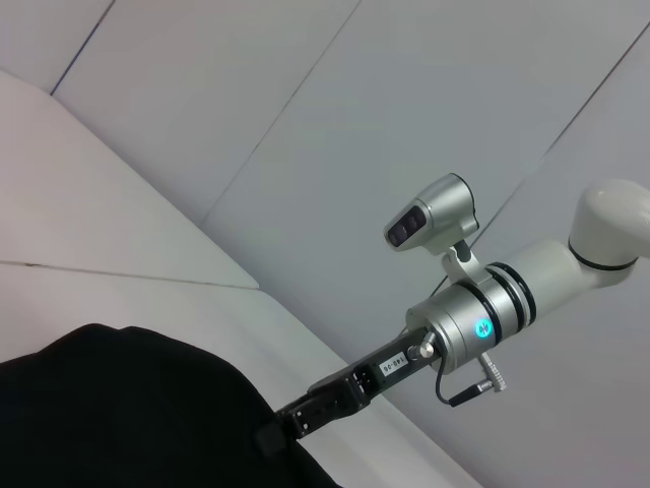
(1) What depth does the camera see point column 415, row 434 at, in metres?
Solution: Its depth is about 0.827 m.
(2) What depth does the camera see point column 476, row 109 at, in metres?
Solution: Its depth is about 0.897 m.
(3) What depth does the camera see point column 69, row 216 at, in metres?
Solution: Its depth is about 0.687 m.
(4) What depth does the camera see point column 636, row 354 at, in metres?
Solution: Its depth is about 0.815 m.
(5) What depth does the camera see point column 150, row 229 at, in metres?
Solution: Its depth is about 0.837 m.
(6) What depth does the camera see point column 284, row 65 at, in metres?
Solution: Its depth is about 0.992 m.
